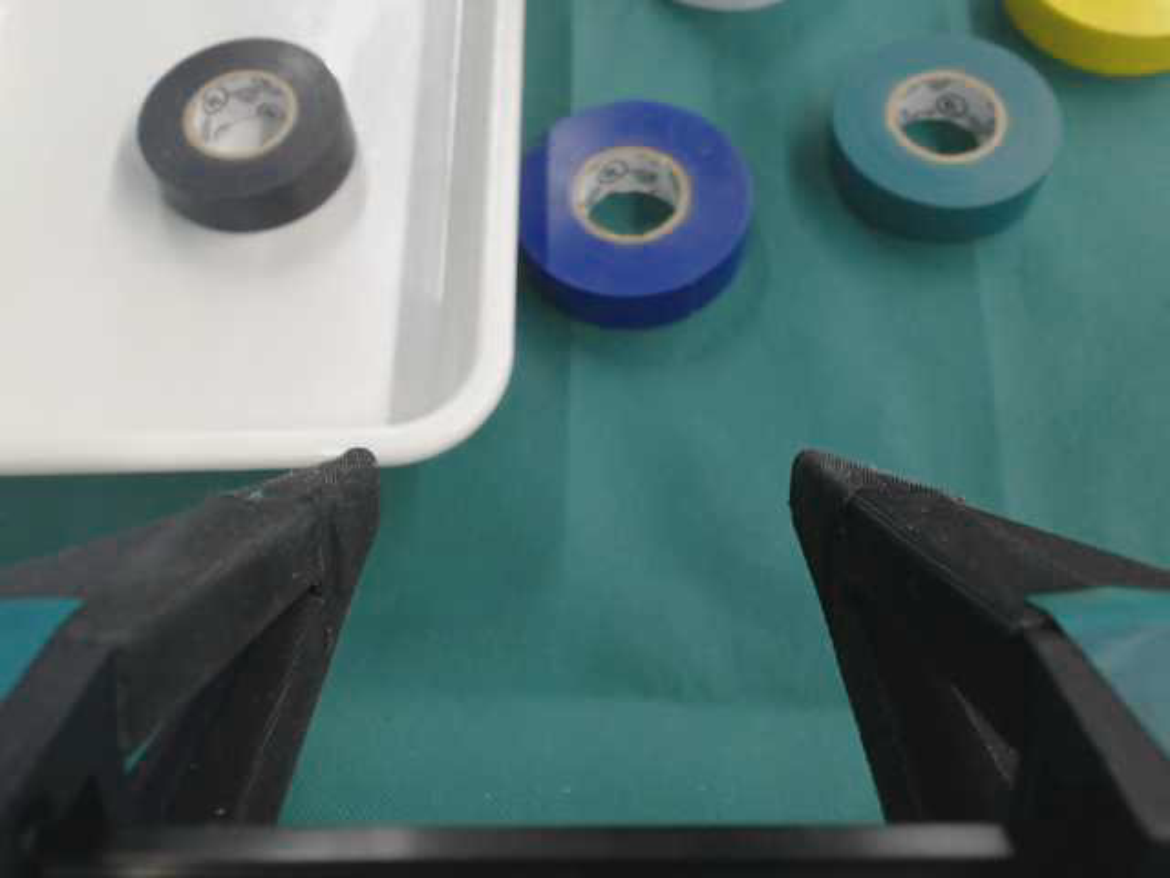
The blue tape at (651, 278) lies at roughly 0.345 m from the camera.
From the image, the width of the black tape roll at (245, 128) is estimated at 0.064 m.
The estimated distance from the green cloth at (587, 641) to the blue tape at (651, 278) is 0.108 m.
